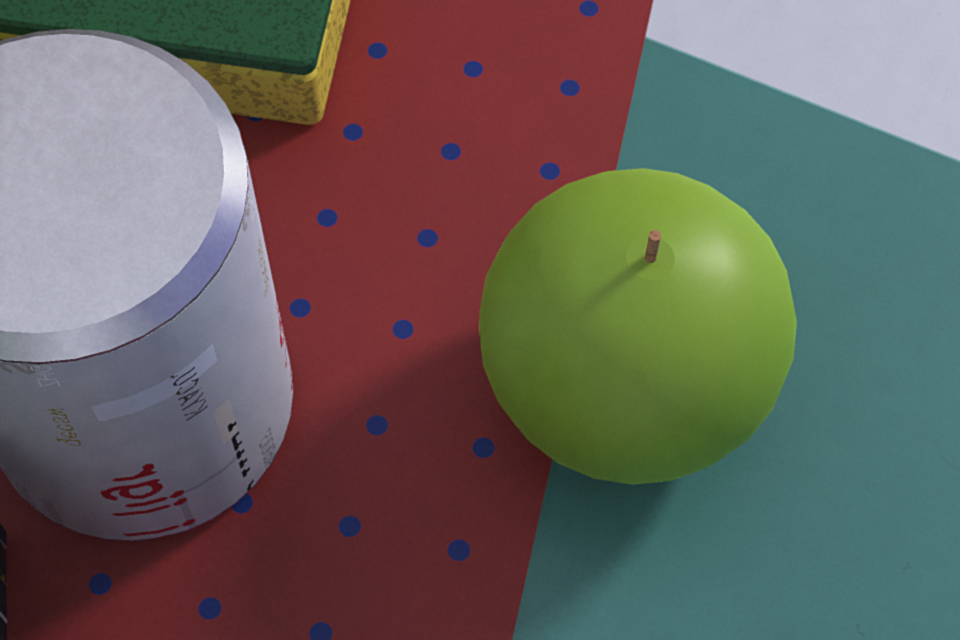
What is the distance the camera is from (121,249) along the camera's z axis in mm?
328

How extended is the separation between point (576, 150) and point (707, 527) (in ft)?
0.358

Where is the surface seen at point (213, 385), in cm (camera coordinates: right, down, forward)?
(-5.5, 1.4, 36.1)

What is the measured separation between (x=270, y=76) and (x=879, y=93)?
3.989ft

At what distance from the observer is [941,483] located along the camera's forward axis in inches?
16.81

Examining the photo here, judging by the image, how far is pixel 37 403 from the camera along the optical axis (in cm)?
34.0

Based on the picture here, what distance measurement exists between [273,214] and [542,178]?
7.1 centimetres

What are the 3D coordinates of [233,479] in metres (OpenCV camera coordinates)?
(-0.057, 0.037, 0.406)

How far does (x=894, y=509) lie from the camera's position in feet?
1.391

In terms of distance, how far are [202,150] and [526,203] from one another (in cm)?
13.9

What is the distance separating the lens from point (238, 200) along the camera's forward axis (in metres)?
0.336

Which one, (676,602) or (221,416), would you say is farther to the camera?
(676,602)

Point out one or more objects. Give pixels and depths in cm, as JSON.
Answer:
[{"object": "can", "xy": [130, 291], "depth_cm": 32.4}]

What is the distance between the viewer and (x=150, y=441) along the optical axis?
0.364 m

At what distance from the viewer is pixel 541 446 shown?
39.8cm

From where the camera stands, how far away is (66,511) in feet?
1.313

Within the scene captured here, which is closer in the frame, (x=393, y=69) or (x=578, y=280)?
(x=578, y=280)
